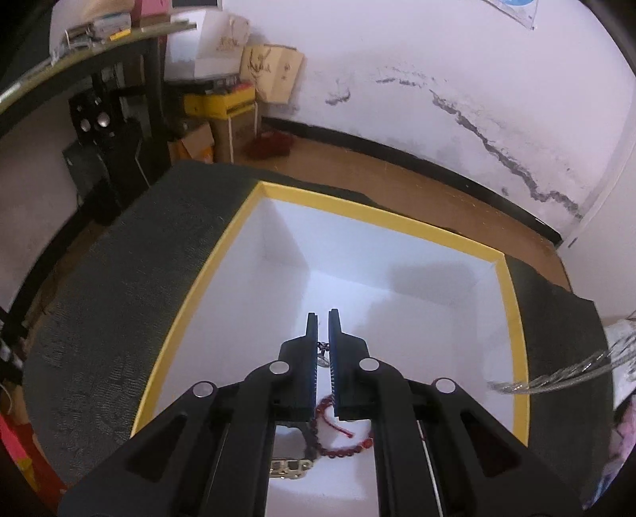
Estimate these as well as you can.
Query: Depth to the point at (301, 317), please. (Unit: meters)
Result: Around 0.239 m
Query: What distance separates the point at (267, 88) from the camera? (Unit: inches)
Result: Around 42.0 in
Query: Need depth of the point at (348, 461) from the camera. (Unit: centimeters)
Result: Around 15.7 cm
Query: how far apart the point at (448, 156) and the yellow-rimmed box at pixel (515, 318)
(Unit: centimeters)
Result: Around 143.2 cm
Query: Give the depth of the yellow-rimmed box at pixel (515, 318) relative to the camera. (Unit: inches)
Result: Around 5.9 in
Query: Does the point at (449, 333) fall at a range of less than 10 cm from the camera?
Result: Nope
